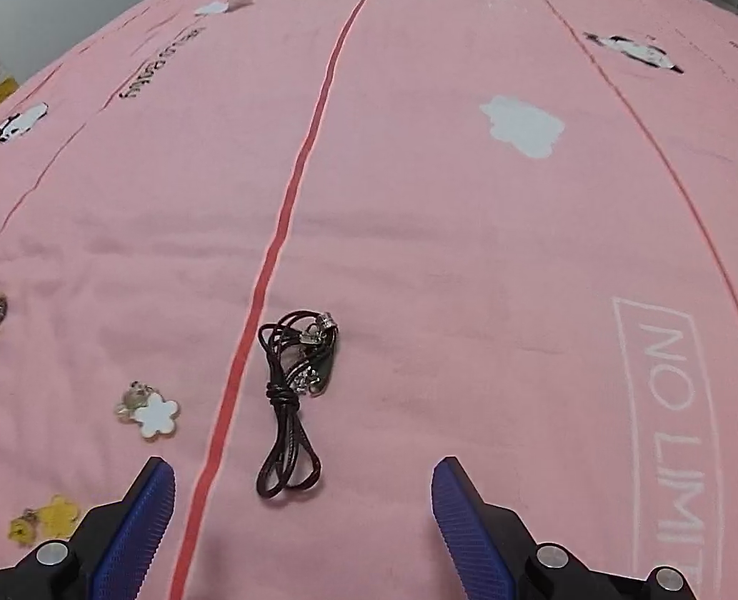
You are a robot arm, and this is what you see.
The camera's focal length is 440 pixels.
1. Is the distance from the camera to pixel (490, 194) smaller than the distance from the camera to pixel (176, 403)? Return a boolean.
false
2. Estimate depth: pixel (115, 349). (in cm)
18.3 centimeters
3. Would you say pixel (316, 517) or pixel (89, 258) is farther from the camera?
pixel (89, 258)
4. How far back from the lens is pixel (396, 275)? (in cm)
19.5 centimeters
